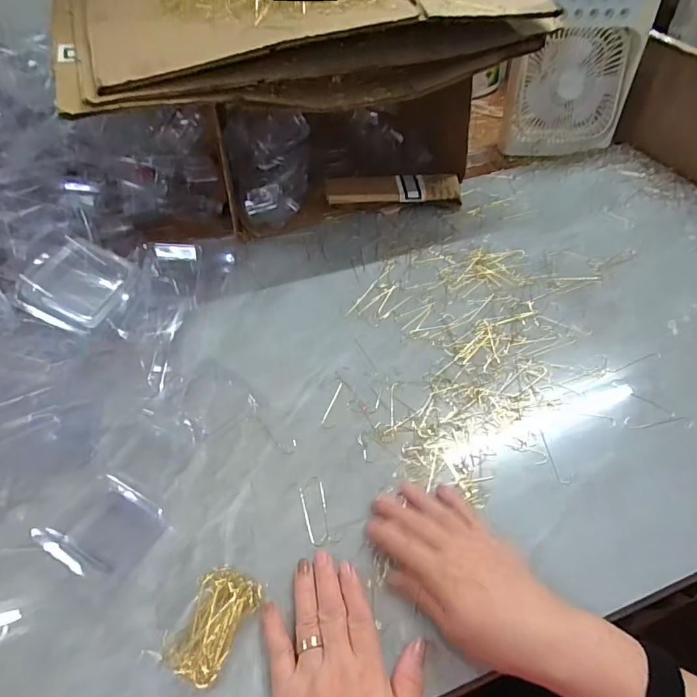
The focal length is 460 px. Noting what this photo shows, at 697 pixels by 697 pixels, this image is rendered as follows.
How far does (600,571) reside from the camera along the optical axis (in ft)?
1.140

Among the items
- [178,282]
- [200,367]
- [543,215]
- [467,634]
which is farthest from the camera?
[543,215]

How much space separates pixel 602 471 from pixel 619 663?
0.179 m

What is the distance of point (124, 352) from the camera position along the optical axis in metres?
0.531

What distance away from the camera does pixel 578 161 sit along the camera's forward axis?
0.792m

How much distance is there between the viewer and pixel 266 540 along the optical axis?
37.5 cm

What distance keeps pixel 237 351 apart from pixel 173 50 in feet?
1.001

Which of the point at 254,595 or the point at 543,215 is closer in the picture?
the point at 254,595

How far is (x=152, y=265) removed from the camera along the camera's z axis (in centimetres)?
55.0

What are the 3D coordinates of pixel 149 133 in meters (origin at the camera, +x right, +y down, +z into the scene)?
(-0.259, -0.279, 0.649)

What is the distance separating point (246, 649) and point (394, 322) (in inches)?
13.96

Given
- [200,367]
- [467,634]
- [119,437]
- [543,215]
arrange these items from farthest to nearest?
1. [543,215]
2. [200,367]
3. [119,437]
4. [467,634]

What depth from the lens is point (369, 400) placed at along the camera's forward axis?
465 mm

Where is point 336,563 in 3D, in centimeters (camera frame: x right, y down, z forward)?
(-0.8, 16.7, 34.7)

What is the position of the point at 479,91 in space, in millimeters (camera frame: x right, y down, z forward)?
(296, -567, 1051)

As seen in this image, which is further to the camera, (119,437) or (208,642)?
(119,437)

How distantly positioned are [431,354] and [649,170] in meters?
0.571

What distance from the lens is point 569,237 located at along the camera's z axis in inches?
25.26

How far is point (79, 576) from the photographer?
365mm

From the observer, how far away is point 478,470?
15.83 inches

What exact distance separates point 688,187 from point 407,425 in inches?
25.55

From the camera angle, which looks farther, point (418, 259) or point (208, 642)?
point (418, 259)

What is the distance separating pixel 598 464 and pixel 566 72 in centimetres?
68.1
